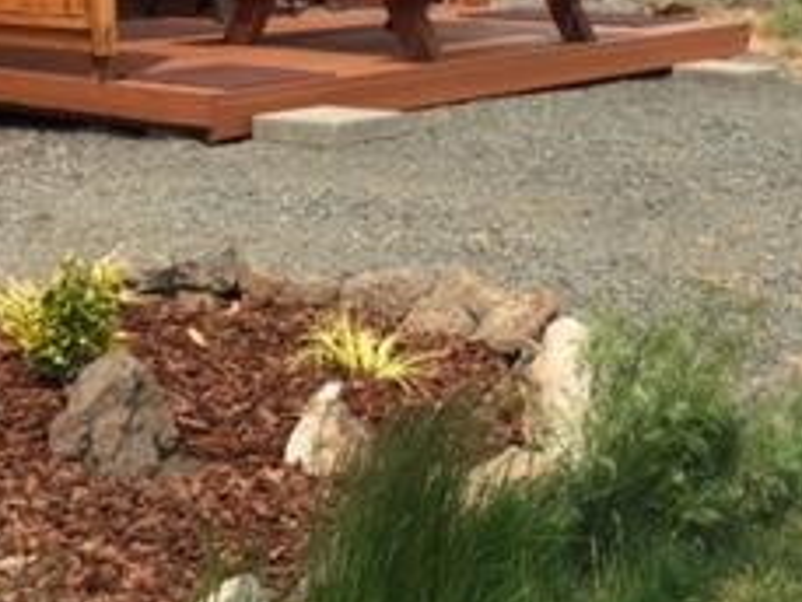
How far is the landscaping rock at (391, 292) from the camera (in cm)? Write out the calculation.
Opposite edges: (338, 289), (431, 289)
Real size ≈ 23.0 cm
Apparent size = 431 - 338 = 93 px
Focal length ≈ 1870 px
Depth = focal length · real size / apparent size = 1870 · 23.0 / 93 = 462.5 cm
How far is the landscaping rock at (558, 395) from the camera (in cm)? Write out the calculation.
Opposite edges: (563, 314), (555, 457)
Real size ≈ 30.4 cm
Apparent size = √((563 - 555)² + (457 - 314)²) = 143 px
Depth = focal length · real size / apparent size = 1870 · 30.4 / 143 = 397.5 cm
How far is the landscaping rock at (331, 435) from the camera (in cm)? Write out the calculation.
Opposite edges: (345, 384), (298, 472)
Real size ≈ 19.6 cm
Apparent size = √((345 - 298)² + (472 - 384)²) = 100 px
Depth = focal length · real size / apparent size = 1870 · 19.6 / 100 = 366.5 cm
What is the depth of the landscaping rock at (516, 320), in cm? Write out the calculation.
Opposite edges: (540, 292), (494, 352)
Real size ≈ 17.8 cm
Apparent size = √((540 - 494)² + (352 - 292)²) = 76 px
Depth = focal length · real size / apparent size = 1870 · 17.8 / 76 = 438.0 cm
